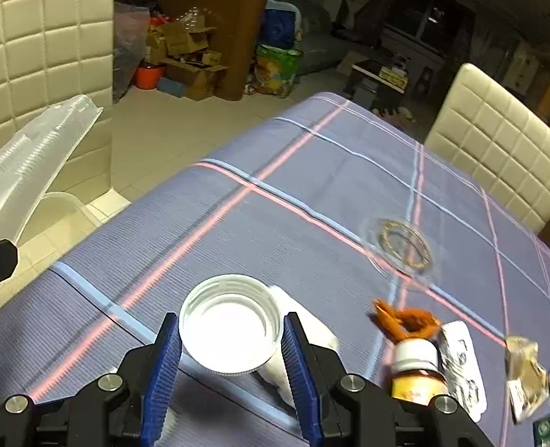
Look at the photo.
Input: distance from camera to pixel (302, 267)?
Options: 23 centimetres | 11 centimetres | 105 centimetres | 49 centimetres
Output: 23 centimetres
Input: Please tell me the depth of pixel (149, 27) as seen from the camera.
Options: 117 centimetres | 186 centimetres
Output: 186 centimetres
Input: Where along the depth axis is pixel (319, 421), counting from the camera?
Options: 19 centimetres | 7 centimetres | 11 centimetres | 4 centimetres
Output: 7 centimetres
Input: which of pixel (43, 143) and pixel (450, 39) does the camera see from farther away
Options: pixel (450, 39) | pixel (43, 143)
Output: pixel (450, 39)
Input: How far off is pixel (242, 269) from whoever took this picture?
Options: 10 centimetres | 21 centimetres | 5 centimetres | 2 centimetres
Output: 21 centimetres
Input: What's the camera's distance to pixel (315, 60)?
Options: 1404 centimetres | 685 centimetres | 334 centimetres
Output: 334 centimetres
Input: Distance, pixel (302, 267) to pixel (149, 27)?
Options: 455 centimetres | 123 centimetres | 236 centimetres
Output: 236 centimetres
